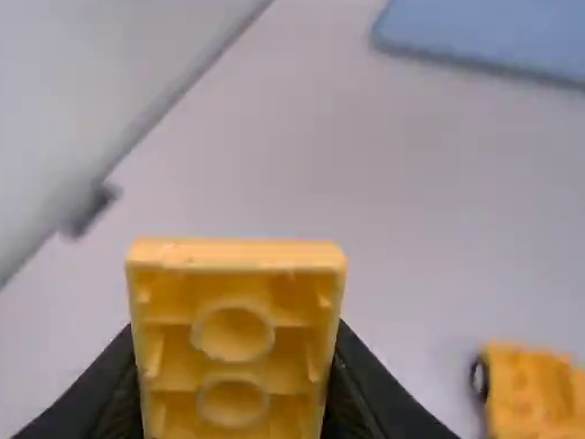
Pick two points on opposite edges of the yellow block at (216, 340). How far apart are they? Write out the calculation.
Real size ~ 3.2 cm
Edges: (133, 340), (334, 340)
Apparent size = 334 - 133 = 201 px
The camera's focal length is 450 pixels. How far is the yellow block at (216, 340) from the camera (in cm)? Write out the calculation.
Depth = focal length * real size / apparent size = 450 * 3.2 / 201 = 7.2 cm
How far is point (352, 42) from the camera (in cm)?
57.4
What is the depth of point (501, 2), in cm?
59.1
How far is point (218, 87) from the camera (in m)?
0.54
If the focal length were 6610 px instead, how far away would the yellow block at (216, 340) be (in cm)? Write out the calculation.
Depth = focal length * real size / apparent size = 6610 * 3.2 / 201 = 105.2 cm
